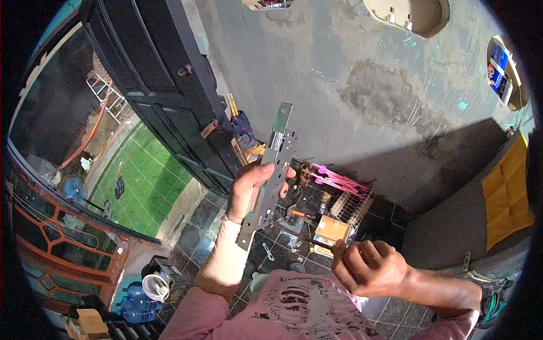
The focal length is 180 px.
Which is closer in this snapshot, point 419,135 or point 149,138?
point 419,135

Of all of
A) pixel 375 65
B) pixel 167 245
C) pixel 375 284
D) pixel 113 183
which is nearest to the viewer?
pixel 375 284

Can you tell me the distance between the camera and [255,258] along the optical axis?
1365 mm

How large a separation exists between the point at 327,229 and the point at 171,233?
5.233ft

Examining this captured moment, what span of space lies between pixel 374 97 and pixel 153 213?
2.376 m

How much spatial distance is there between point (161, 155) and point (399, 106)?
2748 millimetres

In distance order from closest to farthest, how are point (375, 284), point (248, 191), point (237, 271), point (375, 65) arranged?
point (375, 284) → point (248, 191) → point (237, 271) → point (375, 65)

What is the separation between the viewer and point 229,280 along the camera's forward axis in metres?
0.299

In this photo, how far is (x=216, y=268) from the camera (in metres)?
0.286

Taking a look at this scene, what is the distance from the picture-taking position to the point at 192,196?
68.24 inches

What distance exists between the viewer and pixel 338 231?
4.478 feet

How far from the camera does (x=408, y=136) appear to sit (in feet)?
2.758

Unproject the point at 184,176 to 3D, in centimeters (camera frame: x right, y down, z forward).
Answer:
(-106.0, 5.8, 191.5)

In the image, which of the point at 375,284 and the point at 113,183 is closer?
the point at 375,284

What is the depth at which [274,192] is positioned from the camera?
286 millimetres

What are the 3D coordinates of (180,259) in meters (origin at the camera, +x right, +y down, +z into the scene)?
(-0.912, 0.869, 1.395)

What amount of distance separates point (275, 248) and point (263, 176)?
1.344 m

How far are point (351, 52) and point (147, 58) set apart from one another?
0.874 meters

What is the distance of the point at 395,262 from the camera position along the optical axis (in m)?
0.169

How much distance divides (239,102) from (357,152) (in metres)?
1.132

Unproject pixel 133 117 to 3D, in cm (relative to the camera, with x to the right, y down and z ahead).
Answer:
(-297.1, -115.6, 269.5)

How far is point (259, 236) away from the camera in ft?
4.720
